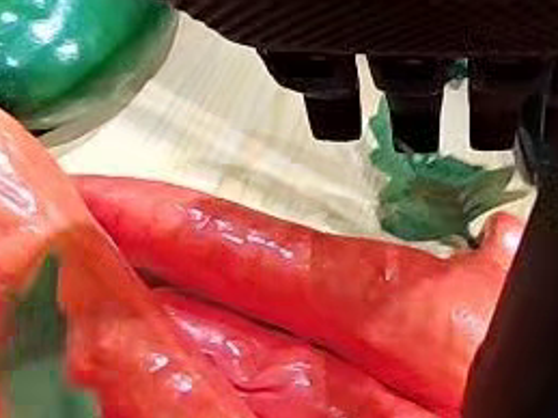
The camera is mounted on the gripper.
Question: What distance separates the spot at pixel 128,46 from the camera? Tell me briefly.
Answer: Estimated at 0.220 meters.

Question: Give me the depth of the spot at pixel 48,100. Tell me briefly.
Answer: Maybe 0.198 meters.

Question: The spot at pixel 354,337 further away than the spot at pixel 548,7? Return a boolean.
Answer: True

Question: depth of the spot at pixel 442,324
Tell me briefly.
Answer: Roughly 0.158 meters from the viewpoint.

Question: Who is nearer to the camera, the spot at pixel 494,35 or the spot at pixel 360,257? Answer in a sentence.
Answer: That would be the spot at pixel 494,35.

